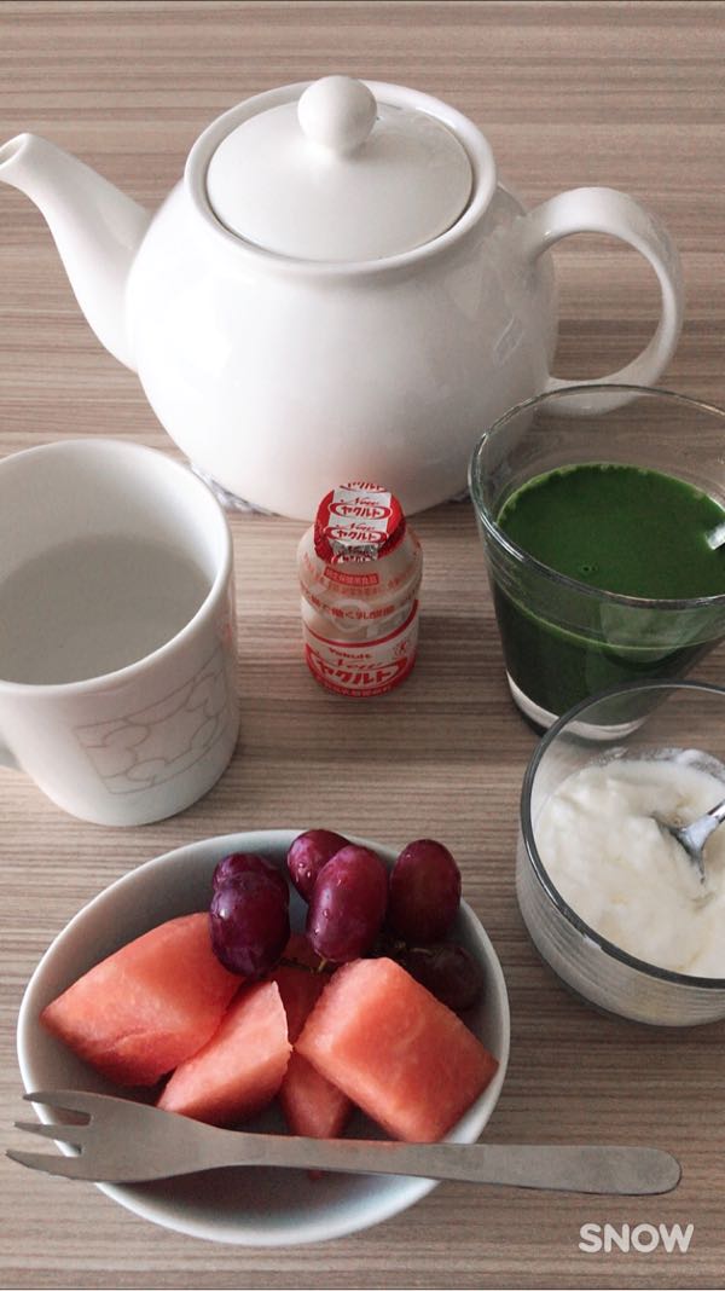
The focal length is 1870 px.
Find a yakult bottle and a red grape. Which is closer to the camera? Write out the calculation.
Yakult bottle: at (360, 591), depth ≈ 59.6 cm
Red grape: at (347, 904), depth ≈ 50.8 cm
Comparison: 50.8 < 59.6
Answer: red grape
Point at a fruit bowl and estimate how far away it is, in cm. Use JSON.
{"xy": [250, 1187], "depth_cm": 51.1}
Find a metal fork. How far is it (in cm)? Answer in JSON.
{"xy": [209, 1146], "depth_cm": 49.1}
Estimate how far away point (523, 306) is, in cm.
62.9
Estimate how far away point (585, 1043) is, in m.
0.552
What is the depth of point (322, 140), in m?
0.602
